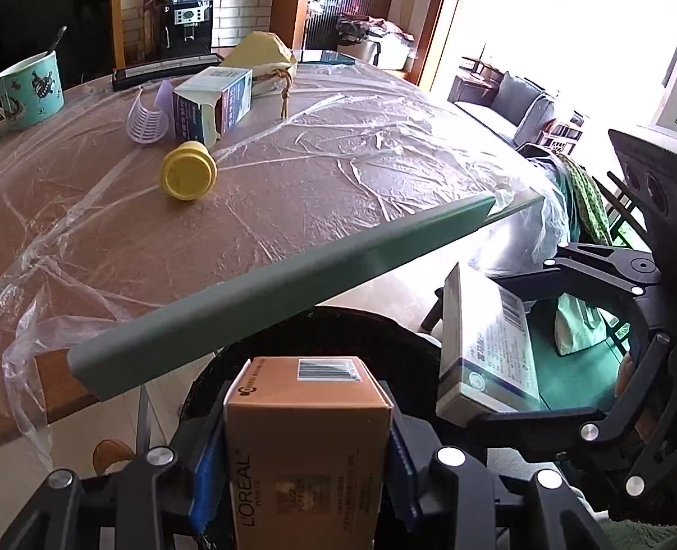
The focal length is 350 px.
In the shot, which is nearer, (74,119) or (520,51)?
(74,119)

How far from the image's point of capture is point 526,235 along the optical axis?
1.532 ft

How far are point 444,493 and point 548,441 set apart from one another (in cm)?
6.3

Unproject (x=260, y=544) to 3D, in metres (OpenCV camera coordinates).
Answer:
(-0.022, 0.082, 0.080)

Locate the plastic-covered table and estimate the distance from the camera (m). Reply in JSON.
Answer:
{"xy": [363, 180], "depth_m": 0.260}

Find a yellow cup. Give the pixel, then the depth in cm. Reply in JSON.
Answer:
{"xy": [187, 171], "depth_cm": 19.2}

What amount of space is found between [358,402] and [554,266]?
162 millimetres

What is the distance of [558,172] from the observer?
0.808m

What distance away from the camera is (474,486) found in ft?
0.208

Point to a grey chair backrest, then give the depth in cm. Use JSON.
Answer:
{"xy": [284, 297], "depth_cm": 16.6}

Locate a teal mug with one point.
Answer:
(28, 88)

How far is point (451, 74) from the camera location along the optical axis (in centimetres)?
168.4

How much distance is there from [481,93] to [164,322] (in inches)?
113.62

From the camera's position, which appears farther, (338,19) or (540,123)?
(540,123)

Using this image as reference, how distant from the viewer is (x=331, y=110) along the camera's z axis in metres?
0.344

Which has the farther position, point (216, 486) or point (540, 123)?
point (540, 123)

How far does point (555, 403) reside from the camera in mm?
859

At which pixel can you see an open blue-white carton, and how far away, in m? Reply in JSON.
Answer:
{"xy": [213, 101], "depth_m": 0.235}

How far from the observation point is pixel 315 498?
0.082 meters

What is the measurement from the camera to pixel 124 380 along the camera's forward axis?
129 mm

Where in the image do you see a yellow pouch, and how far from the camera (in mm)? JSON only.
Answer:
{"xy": [259, 54], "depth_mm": 323}

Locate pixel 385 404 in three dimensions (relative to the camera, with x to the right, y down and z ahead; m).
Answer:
(0.013, 0.034, 0.085)

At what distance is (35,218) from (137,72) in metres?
0.295
